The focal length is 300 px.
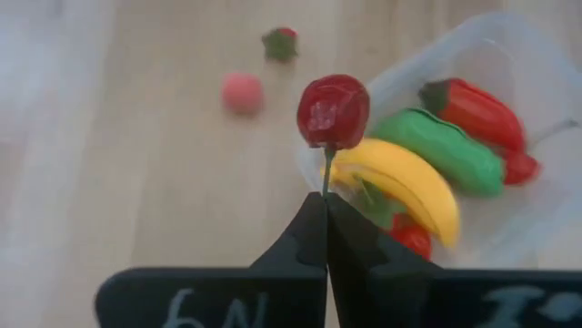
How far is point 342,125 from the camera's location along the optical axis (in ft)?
0.292

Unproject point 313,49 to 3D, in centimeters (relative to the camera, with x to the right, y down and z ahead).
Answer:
(1.9, -9.3, 23.8)

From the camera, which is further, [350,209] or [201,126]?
[201,126]

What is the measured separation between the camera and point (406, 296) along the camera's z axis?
4.4cm

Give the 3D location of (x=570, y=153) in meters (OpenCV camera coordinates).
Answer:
(0.214, -0.008, 0.221)

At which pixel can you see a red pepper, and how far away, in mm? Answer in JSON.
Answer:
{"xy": [473, 111], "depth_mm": 196}

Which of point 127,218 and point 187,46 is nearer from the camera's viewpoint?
point 127,218

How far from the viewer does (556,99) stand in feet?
0.756

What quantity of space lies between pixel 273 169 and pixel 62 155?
158 millimetres

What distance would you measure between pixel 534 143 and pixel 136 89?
31.0 cm

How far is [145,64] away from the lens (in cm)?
23.4

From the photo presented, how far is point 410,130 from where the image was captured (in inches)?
7.55

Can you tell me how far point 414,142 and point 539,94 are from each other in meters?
0.131

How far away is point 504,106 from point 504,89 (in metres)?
0.044

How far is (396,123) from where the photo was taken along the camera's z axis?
0.640 feet

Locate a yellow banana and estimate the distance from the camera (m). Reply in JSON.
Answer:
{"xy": [410, 182], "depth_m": 0.179}

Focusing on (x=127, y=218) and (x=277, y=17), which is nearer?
(x=127, y=218)

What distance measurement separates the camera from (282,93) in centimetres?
23.0

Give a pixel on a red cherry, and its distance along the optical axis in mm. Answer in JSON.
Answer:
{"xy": [334, 111], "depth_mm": 88}

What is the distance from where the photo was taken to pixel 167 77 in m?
0.232
